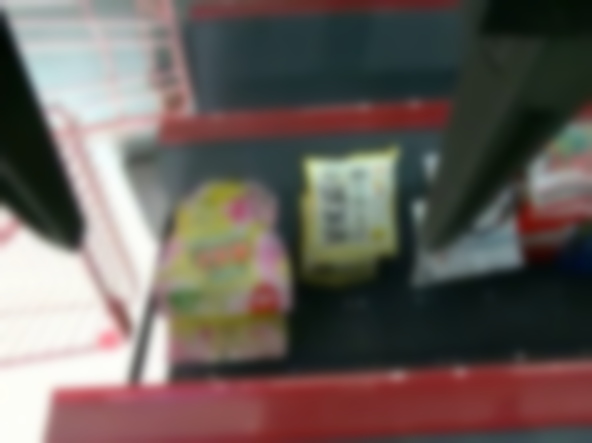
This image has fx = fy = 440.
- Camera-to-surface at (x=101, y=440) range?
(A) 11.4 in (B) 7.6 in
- (A)
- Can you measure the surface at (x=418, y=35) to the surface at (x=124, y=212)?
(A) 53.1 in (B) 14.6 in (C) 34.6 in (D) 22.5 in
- (C)
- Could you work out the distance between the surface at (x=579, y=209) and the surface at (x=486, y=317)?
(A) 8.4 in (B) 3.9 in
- (A)
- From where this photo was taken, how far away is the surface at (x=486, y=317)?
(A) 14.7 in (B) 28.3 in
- (B)
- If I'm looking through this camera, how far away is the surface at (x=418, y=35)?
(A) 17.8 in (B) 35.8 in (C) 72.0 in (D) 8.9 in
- (B)
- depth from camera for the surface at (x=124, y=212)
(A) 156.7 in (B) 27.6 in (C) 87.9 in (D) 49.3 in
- (D)
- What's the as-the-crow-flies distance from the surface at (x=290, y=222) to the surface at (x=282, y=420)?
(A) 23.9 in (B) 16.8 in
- (B)
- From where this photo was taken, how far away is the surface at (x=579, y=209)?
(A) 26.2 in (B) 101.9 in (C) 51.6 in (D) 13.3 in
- (A)
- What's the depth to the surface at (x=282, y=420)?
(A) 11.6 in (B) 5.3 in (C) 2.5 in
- (A)
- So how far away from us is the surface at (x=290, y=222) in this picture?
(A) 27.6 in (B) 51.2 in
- (A)
